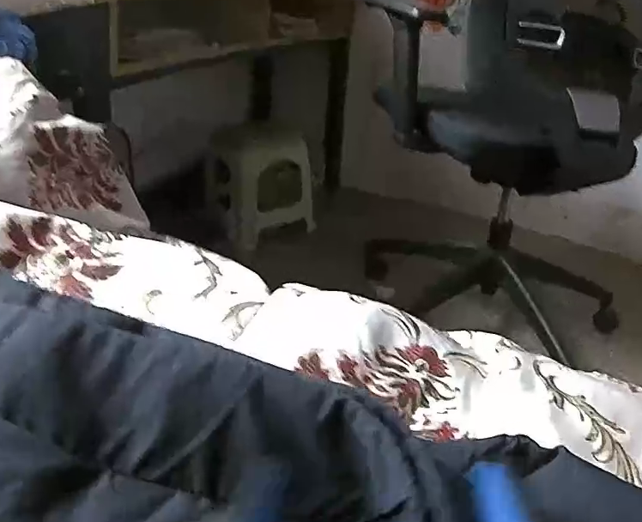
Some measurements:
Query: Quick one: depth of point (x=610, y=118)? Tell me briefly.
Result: Approximately 79.5 centimetres.
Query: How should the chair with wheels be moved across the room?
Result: Roll it gently on its wheels
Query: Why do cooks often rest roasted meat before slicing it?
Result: So it keeps its juices
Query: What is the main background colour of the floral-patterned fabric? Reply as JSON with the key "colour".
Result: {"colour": "white"}
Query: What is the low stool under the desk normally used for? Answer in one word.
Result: Sitting
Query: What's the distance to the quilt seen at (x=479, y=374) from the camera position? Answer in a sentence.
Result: The camera is 37.5 centimetres from the quilt seen at (x=479, y=374).
